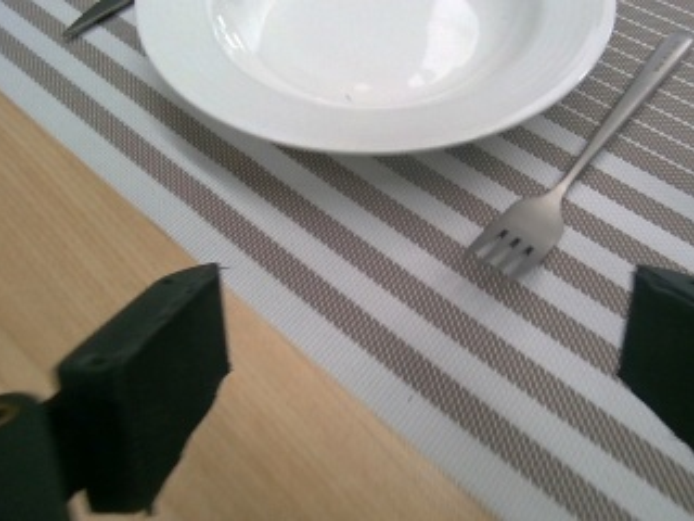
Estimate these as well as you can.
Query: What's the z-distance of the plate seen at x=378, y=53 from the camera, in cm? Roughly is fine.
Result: 23 cm
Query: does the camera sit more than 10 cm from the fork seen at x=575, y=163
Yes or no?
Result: yes
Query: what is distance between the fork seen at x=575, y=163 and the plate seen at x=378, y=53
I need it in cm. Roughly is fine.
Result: 11 cm
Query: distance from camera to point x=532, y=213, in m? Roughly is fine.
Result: 0.19 m
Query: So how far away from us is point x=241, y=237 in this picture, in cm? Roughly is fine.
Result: 19 cm
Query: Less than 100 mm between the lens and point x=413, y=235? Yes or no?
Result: no
